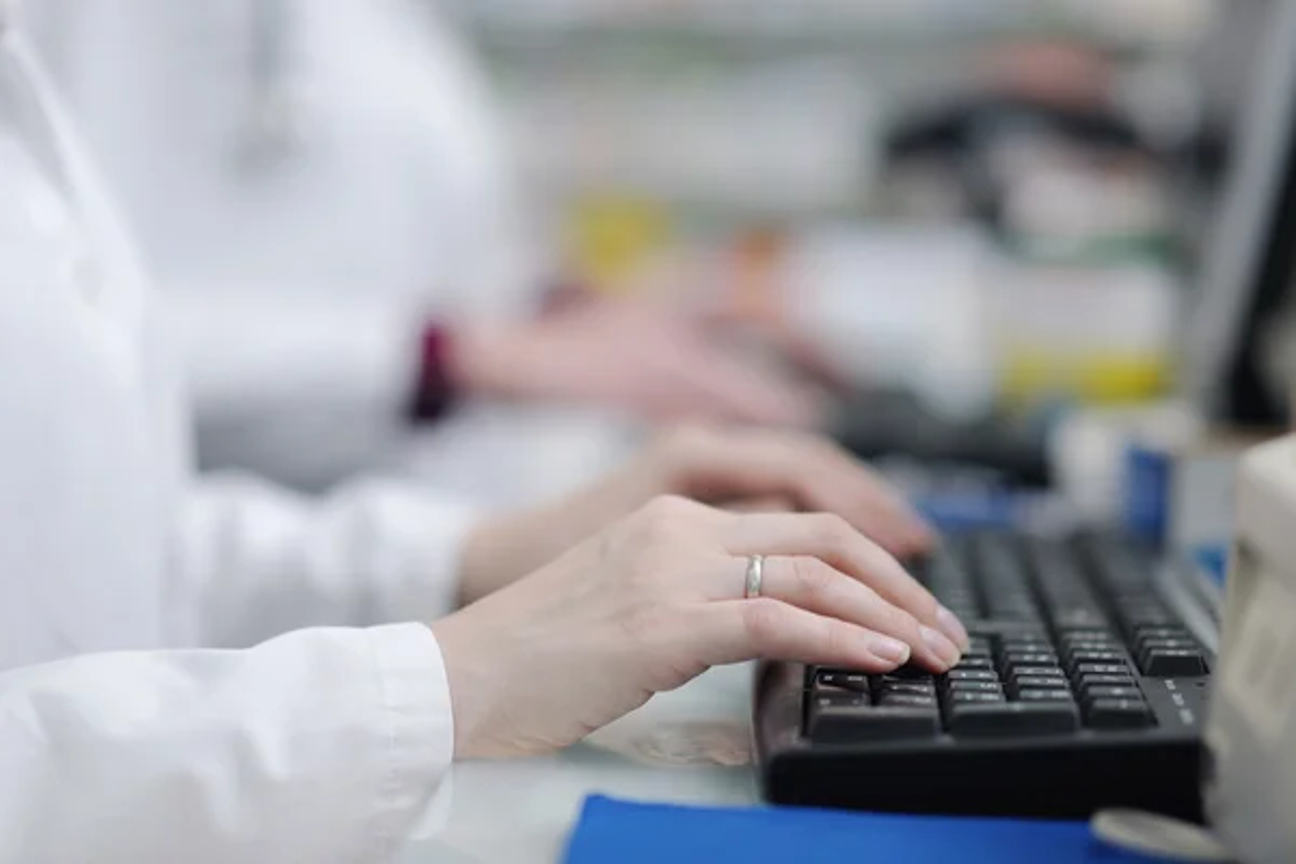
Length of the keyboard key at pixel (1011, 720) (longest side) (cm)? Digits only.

3.7

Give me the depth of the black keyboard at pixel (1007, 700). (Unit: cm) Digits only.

73.8

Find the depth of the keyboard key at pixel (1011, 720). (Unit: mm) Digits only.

723

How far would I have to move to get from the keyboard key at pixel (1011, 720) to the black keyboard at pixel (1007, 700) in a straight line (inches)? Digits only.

0.6

